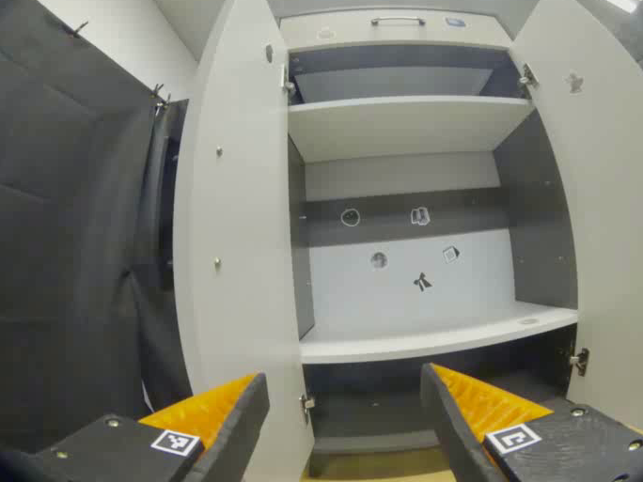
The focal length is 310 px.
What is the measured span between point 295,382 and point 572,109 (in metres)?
0.713

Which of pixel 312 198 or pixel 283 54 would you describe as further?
pixel 312 198

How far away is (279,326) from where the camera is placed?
0.385 metres

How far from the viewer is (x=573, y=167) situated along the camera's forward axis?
38.7cm

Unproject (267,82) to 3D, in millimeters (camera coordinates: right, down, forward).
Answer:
(-91, -284, 413)

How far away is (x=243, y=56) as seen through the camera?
0.299 m

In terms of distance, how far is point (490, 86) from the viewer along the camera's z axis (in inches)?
26.42

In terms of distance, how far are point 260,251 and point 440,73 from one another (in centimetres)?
77.7

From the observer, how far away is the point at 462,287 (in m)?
0.689

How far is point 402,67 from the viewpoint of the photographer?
68.0 cm

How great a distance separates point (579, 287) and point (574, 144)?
0.296 meters

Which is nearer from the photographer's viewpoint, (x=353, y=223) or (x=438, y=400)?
(x=438, y=400)

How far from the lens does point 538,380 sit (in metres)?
0.471

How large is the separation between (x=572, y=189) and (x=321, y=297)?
2.024ft

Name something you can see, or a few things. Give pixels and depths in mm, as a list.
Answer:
- shoe cabinet (400, 124): 624 mm
- handle (398, 22): 575 mm

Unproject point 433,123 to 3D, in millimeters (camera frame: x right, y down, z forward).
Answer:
(260, -311, 618)

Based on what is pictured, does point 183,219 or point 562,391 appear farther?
point 562,391

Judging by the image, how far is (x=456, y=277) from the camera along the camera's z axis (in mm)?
694
